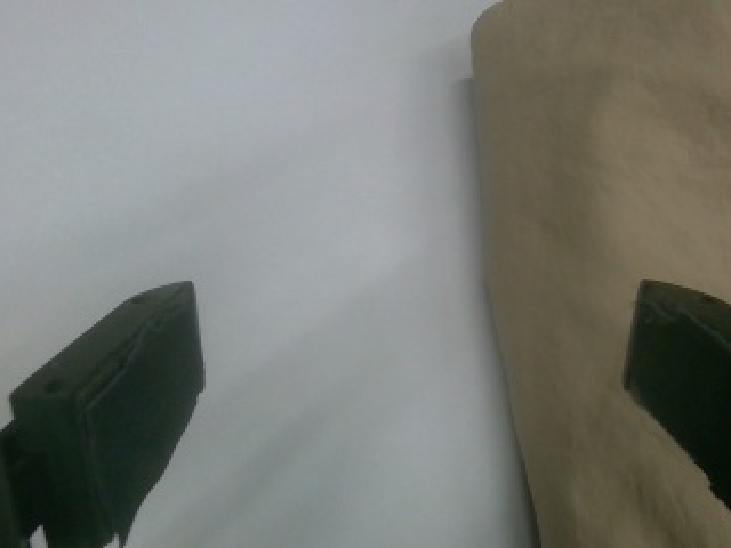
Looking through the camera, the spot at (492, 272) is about 7.9 in away.
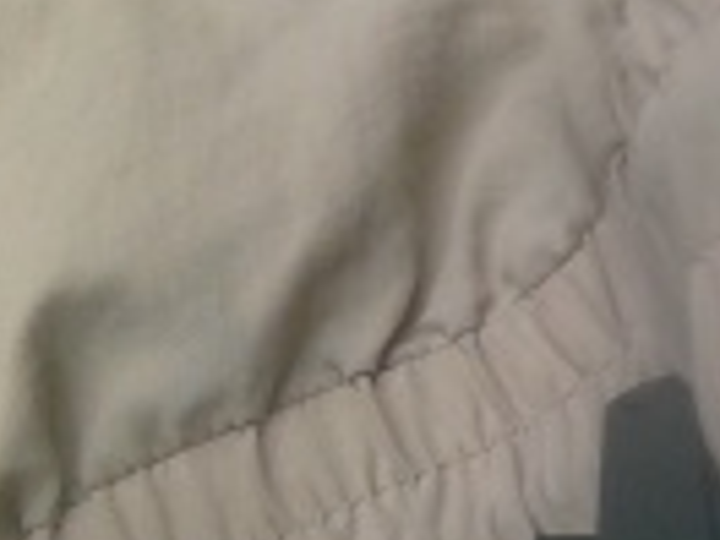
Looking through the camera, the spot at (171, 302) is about 7.6 in away.
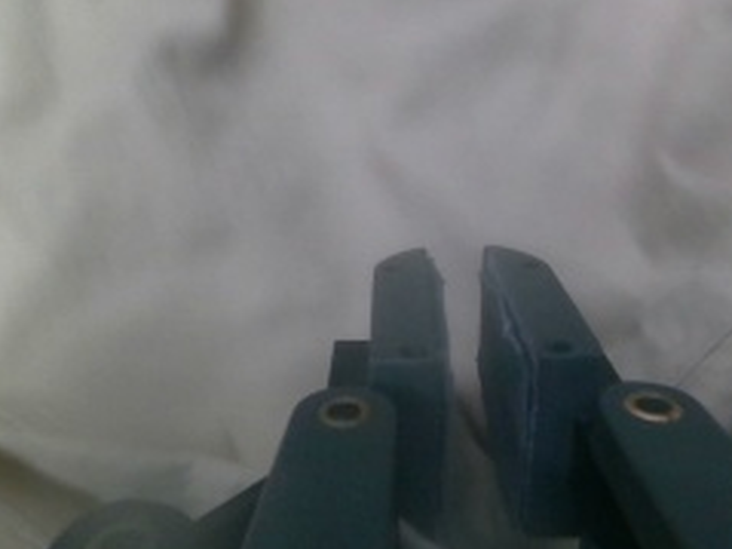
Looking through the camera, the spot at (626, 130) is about 5.1 in away.
